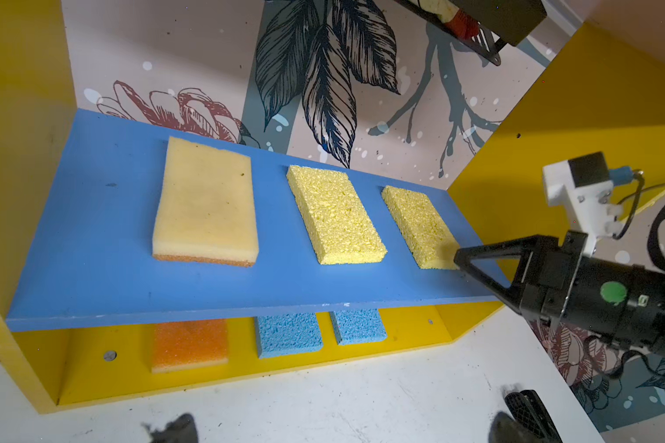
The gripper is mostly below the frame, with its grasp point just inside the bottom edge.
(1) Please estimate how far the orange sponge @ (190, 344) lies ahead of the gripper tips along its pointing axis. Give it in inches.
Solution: 6.6
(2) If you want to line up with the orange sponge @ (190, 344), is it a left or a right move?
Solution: left
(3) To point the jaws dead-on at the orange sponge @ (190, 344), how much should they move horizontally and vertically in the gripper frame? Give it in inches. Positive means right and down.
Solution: -5.8, 4.6
